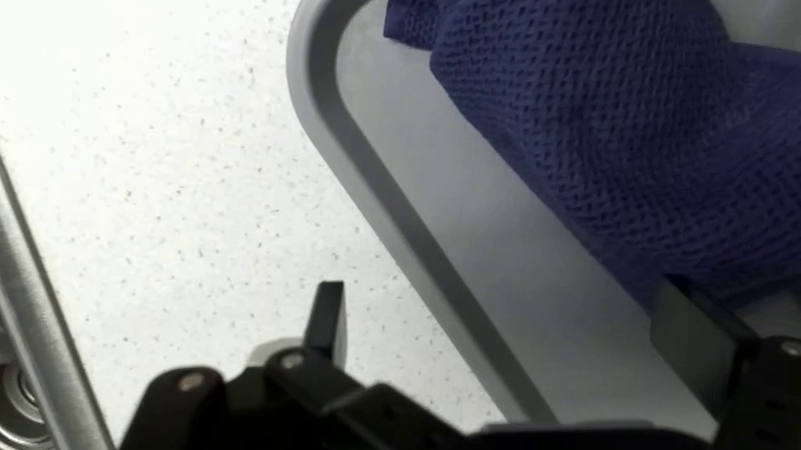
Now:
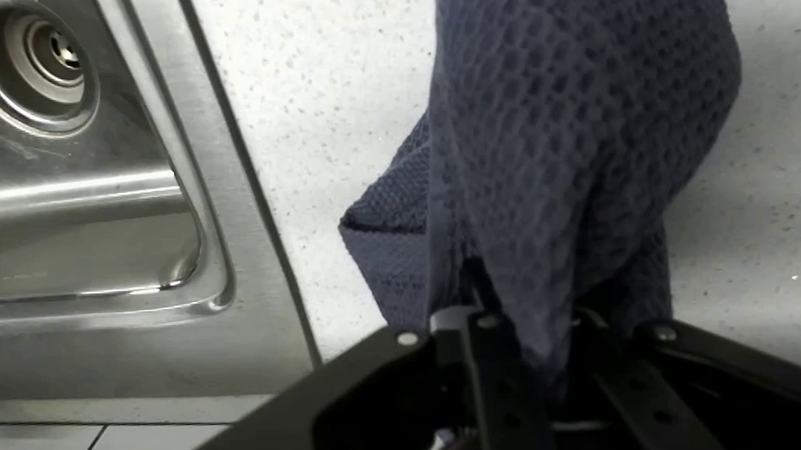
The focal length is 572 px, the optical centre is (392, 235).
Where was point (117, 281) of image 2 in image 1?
out of view
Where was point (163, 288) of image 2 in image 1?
out of view
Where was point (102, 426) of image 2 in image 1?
out of view
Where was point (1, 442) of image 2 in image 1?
out of view
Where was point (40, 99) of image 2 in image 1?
[22, 423]
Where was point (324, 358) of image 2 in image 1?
out of view
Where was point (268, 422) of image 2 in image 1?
on the gripper
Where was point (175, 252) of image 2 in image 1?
out of view
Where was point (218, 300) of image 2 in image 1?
out of view
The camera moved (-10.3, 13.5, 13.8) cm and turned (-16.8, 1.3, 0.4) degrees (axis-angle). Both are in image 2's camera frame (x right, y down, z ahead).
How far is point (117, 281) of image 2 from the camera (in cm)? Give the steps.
Match in image 1: out of view, so can't triangulate
Depth: about 40.4 cm
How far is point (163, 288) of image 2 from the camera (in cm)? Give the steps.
Match in image 1: out of view, so can't triangulate
Depth: about 38.5 cm
